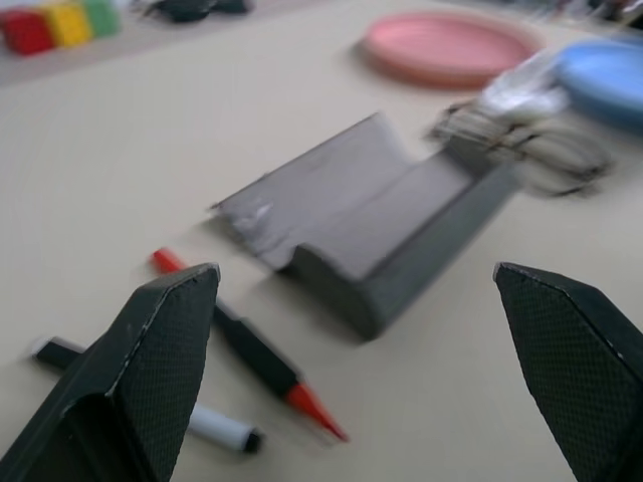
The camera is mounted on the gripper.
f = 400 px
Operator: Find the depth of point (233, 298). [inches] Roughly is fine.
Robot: About 8 in
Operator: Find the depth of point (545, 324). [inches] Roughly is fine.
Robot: About 3 in
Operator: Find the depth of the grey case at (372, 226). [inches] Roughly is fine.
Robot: About 9 in
